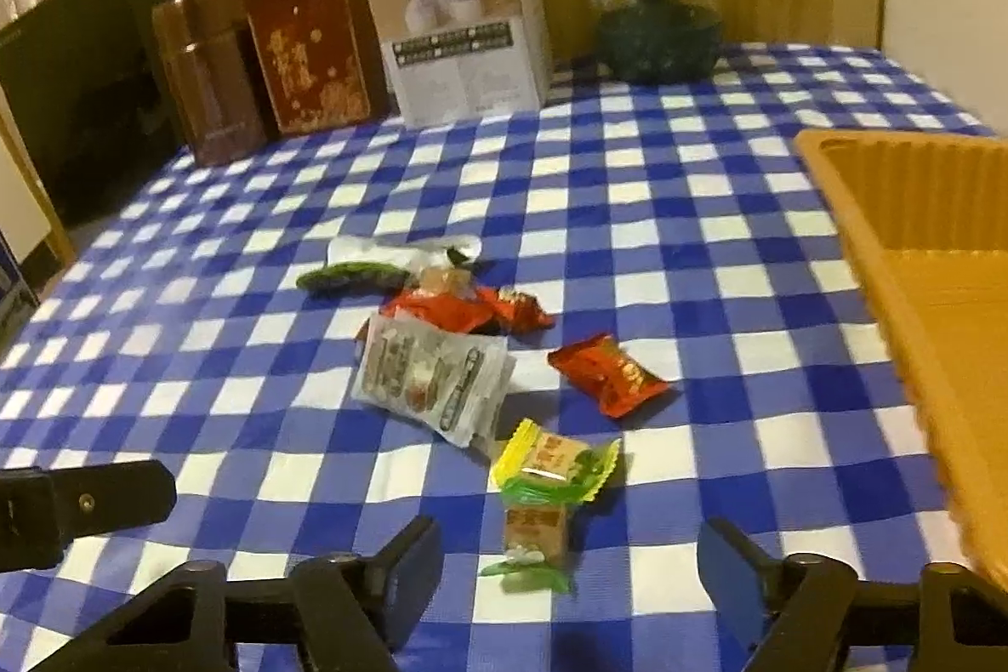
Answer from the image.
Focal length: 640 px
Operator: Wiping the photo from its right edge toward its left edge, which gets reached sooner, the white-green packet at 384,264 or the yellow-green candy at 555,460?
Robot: The yellow-green candy.
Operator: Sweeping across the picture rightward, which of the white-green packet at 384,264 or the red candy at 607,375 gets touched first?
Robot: The white-green packet.
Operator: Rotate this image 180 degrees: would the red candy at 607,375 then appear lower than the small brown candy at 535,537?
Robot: Yes.
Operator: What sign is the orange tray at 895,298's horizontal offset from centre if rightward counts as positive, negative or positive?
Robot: Positive.
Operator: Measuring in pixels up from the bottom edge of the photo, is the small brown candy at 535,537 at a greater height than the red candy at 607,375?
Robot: No.
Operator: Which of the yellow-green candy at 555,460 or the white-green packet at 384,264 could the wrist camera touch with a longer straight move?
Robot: The white-green packet.
